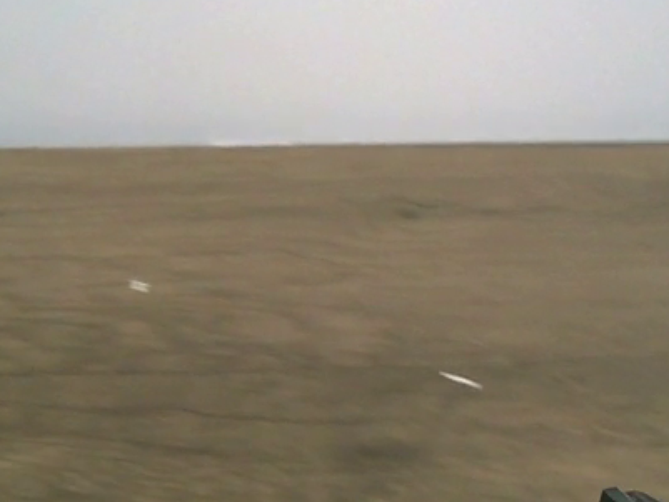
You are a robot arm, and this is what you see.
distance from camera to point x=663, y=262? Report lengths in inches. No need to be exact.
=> 16 in from the camera.
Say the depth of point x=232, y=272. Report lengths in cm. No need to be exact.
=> 38 cm, roughly.
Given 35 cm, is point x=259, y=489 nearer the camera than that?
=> Yes.
